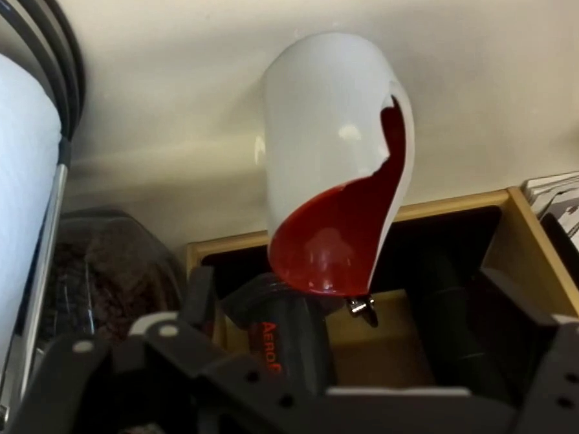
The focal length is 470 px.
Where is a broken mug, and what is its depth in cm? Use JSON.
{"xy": [332, 130], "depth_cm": 19.4}
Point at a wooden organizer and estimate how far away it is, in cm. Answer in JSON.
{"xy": [545, 259], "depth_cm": 32.1}
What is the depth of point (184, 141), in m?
0.29
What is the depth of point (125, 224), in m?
0.32
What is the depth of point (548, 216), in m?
0.35
